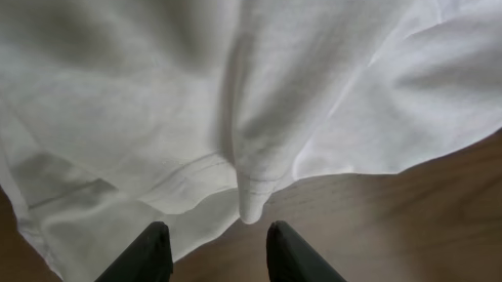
For the fingers to line up with the white cloth at <172, 73>, the hand should shift 2.0 cm to the left.
